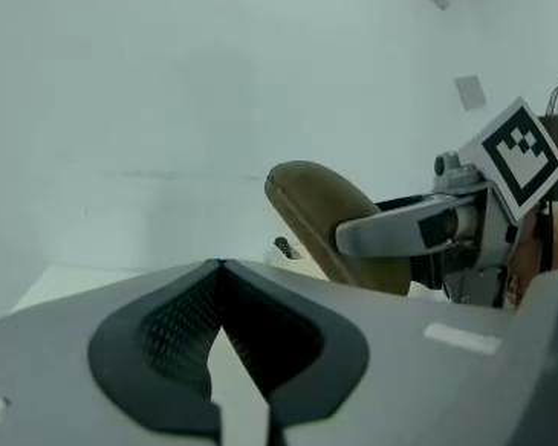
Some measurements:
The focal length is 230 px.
1. What depth would a depth sensor at the camera report for the point at (268,22) (millimeters)? Digits only.
522
2. What depth would a depth sensor at the camera report for the case at (323,217) (millimeters)? Digits only.
191
3. What depth would a depth sensor at the camera report for the point at (295,6) (millimeters)? Digits only.
544
4. What depth would a depth sensor at the camera report for the point at (159,179) (millimeters)? Digits only.
528
5. What depth would a depth sensor at the camera report for the point at (61,237) (millimeters)? Digits only.
452
6. What depth would a depth sensor at the camera report for the point at (338,185) (millimeters)? Digits only.
199
7. What distance is the point at (257,237) from the camera at (millimeters)? Digits only.
704
